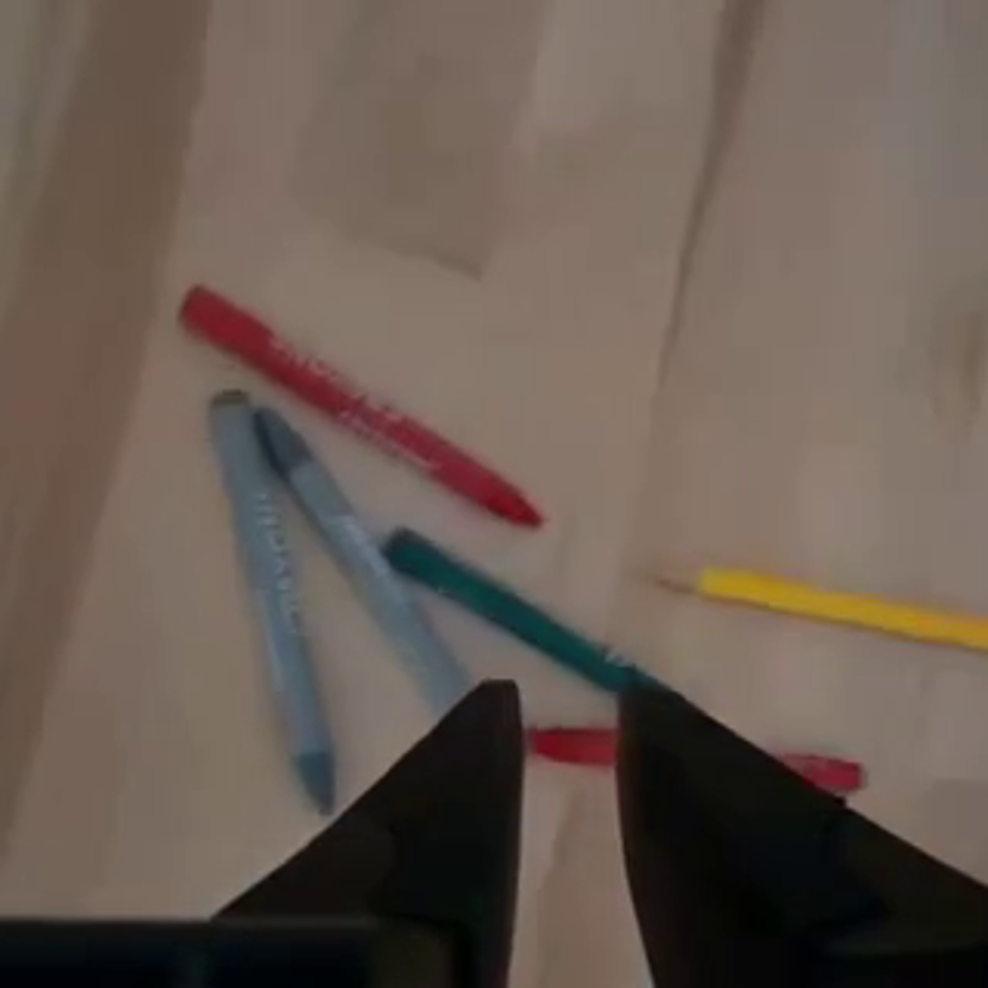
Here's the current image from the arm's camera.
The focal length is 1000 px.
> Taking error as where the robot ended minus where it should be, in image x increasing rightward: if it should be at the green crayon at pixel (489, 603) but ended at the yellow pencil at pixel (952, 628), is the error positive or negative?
Positive
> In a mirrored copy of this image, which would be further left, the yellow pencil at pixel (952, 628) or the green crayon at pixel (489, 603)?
The yellow pencil
